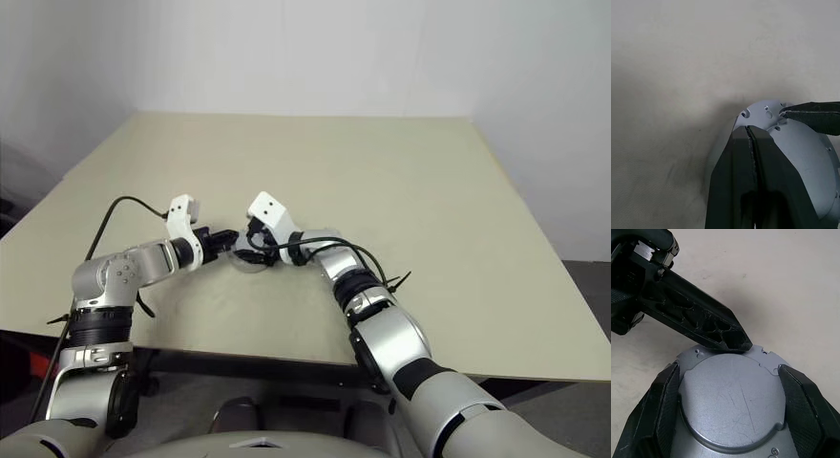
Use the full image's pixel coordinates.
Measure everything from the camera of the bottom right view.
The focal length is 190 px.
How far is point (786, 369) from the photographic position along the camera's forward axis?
99mm

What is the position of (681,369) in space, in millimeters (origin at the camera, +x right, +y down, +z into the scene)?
(-25, 15, 105)

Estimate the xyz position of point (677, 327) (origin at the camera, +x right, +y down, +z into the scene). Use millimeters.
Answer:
(-28, -9, 108)

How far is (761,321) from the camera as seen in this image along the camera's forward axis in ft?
0.576

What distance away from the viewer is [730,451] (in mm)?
80

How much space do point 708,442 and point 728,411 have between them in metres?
0.016

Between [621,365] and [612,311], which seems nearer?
[612,311]

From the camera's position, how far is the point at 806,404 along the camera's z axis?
7.6 centimetres

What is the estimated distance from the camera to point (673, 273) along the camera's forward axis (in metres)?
0.102

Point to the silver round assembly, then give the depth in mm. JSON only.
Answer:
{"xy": [734, 408], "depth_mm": 90}

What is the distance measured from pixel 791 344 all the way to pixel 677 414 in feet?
0.358

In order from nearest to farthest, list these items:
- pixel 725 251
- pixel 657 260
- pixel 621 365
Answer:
pixel 657 260 → pixel 621 365 → pixel 725 251

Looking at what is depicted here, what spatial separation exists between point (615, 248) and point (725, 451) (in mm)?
104

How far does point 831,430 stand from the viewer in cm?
6.5

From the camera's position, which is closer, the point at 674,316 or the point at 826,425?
the point at 826,425

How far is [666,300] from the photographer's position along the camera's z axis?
0.102 m

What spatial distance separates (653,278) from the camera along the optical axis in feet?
0.316

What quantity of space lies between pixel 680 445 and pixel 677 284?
0.080 metres
